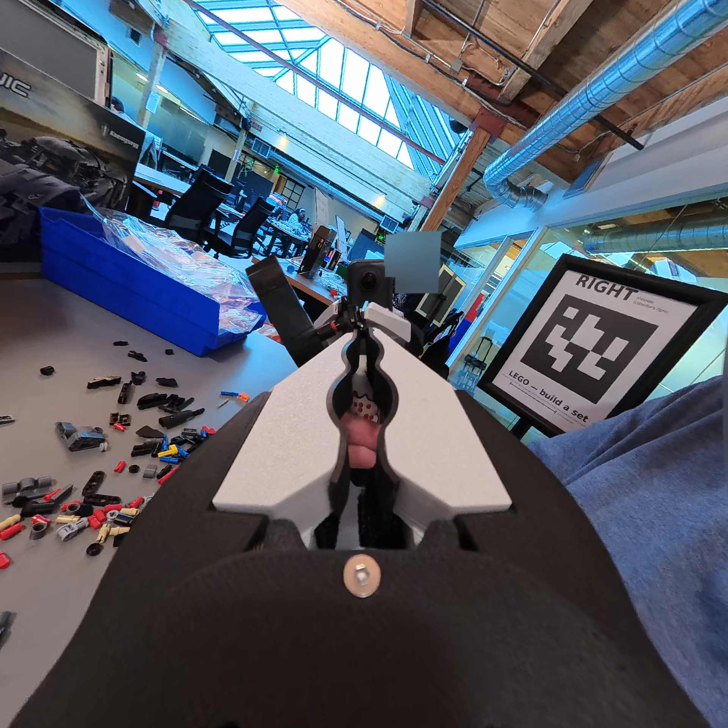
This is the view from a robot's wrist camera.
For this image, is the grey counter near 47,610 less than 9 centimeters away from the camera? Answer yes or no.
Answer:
no
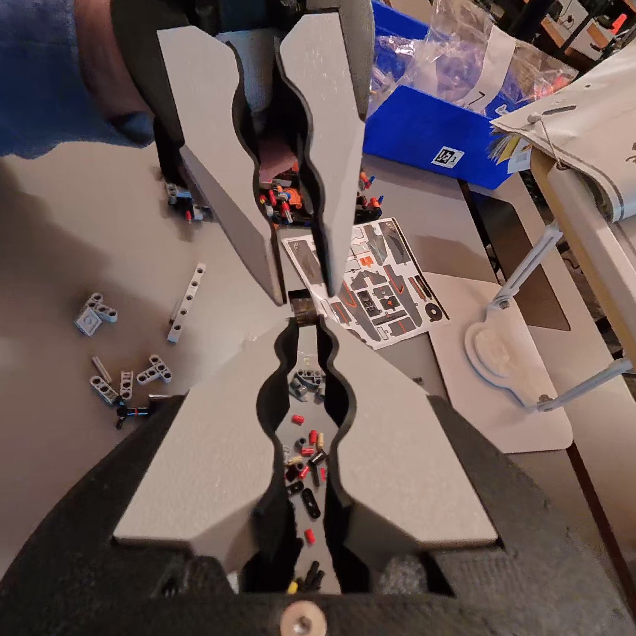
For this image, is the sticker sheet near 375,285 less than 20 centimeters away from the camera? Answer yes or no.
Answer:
no
